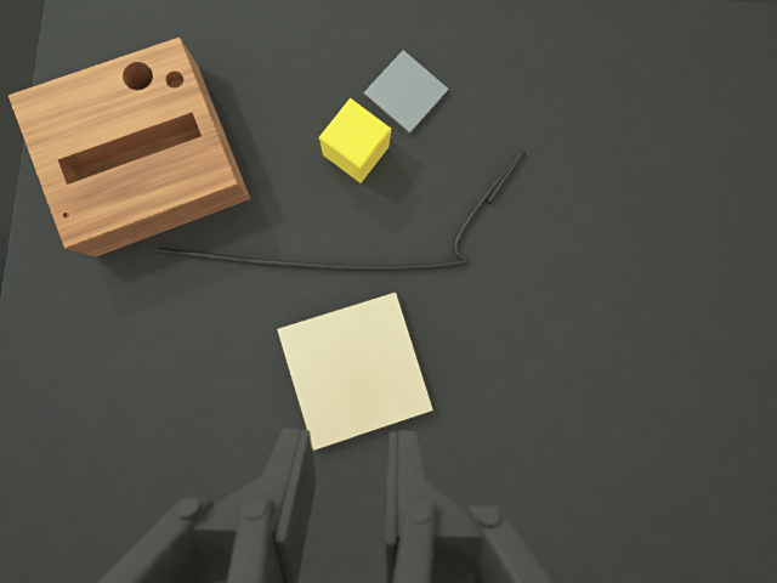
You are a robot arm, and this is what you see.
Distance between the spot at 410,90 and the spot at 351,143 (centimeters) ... 8.1
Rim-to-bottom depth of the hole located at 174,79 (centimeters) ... 0.9
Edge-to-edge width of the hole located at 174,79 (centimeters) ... 1.3
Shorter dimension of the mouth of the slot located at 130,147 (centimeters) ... 1.9
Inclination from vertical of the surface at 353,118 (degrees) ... 90
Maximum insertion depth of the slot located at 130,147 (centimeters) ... 2.2
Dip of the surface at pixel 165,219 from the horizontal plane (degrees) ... 90
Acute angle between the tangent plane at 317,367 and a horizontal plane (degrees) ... 0
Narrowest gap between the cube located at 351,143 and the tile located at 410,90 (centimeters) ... 1.9
